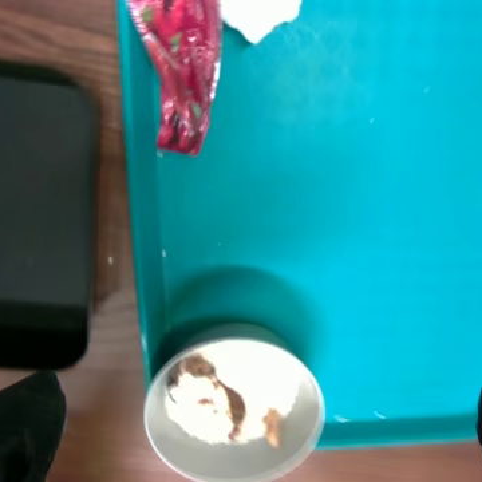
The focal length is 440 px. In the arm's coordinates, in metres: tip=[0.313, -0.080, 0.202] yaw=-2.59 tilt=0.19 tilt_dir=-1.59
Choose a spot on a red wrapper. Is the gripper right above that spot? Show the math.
Red wrapper: at (178, 24)
Where the gripper would land: (239, 202)
Error right in the picture ≈ -0.032 m
Error up in the picture ≈ 0.104 m
Picture right, in the arm's axes = (cos(yaw), sin(yaw)) = (cos(-2.59), sin(-2.59)) = (-0.852, -0.524)
Picture up, in the arm's axes = (-sin(yaw), cos(yaw)) = (0.524, -0.852)
Move = error right * picture right + error up * picture up = -0.032 * (-0.852, -0.524) + 0.104 * (0.524, -0.852) = (0.082, -0.072) m
New position = tip + move = (0.313, -0.080) + (0.082, -0.072) = (0.395, -0.152) m
Distance to move = sqrt(0.082^2 + (-0.072)^2) = 0.109 m
Lined up (within 0.02 m)? 0.109 >= 0.02, so no
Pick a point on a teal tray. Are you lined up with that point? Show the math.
Teal tray: at (356, 228)
Where the gripper would land: (239, 202)
Error right in the picture ≈ 0.083 m
Error up in the picture ≈ -0.020 m
Picture right, in the arm's axes = (cos(yaw), sin(yaw)) = (cos(-2.59), sin(-2.59)) = (-0.852, -0.524)
Picture up, in the arm's axes = (-sin(yaw), cos(yaw)) = (0.524, -0.852)
Move = error right * picture right + error up * picture up = 0.083 * (-0.852, -0.524) + (-0.020) * (0.524, -0.852) = (-0.081, -0.026) m
New position = tip + move = (0.313, -0.080) + (-0.081, -0.026) = (0.232, -0.106) m
Distance to move = sqrt((-0.081)^2 + (-0.026)^2) = 0.085 m
Lined up (within 0.02 m)? 0.085 >= 0.02, so no
